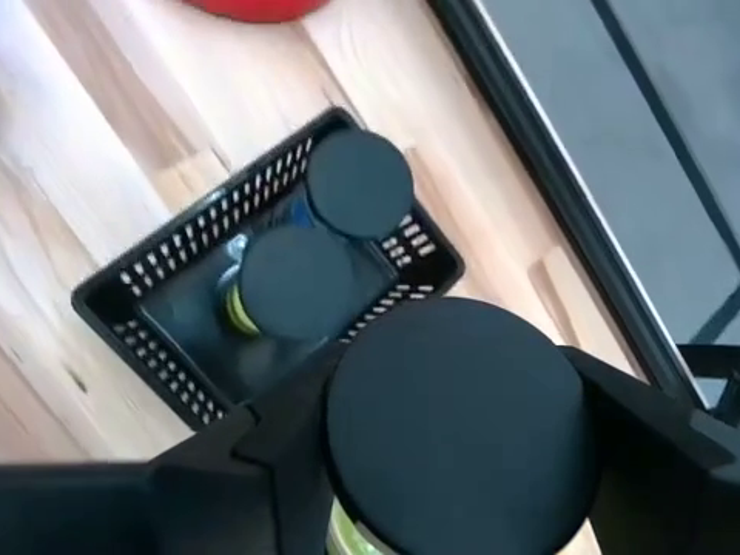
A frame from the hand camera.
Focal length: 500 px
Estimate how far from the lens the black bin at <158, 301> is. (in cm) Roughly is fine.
About 27cm from the camera.

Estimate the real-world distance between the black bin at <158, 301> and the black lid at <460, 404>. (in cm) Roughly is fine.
Around 23cm.

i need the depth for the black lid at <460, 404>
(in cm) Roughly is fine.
The depth is 8cm.

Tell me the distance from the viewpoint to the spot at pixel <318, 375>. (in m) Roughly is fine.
The spot at pixel <318, 375> sits about 0.09m away.

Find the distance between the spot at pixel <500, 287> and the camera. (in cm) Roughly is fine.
35cm.

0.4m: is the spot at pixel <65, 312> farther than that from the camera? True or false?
False

